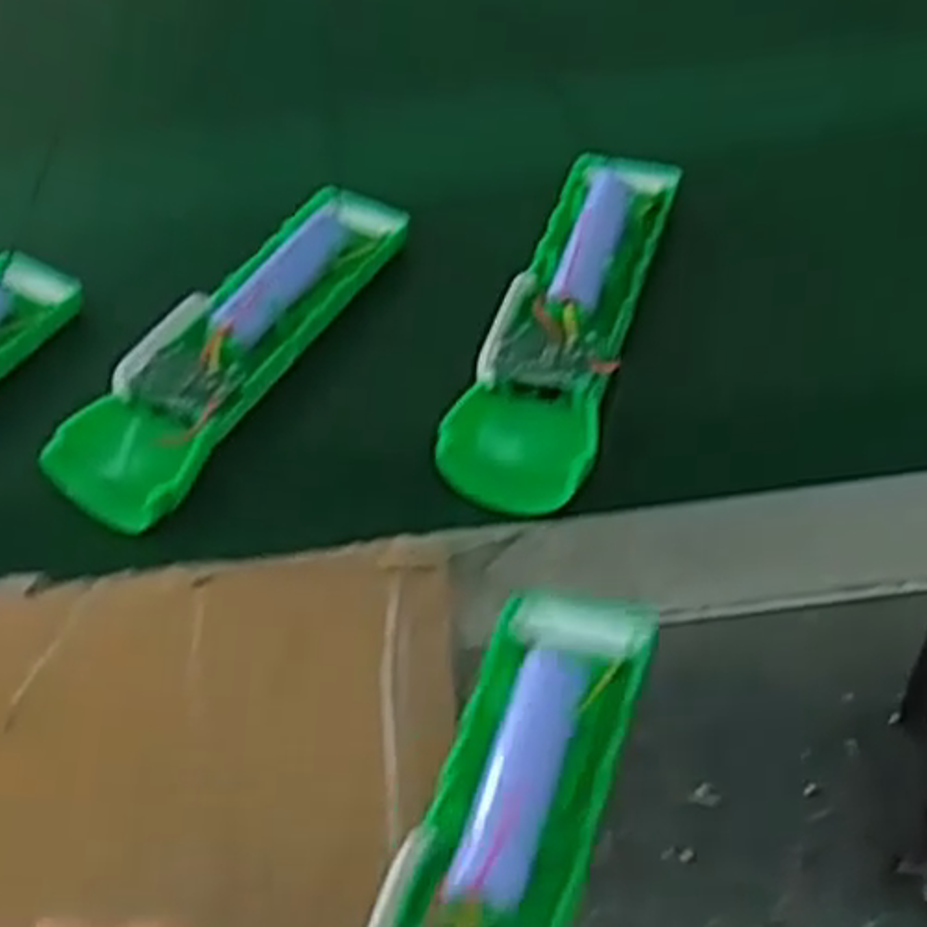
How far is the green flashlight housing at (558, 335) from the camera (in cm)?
47.0
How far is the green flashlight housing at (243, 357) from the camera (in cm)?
47.7
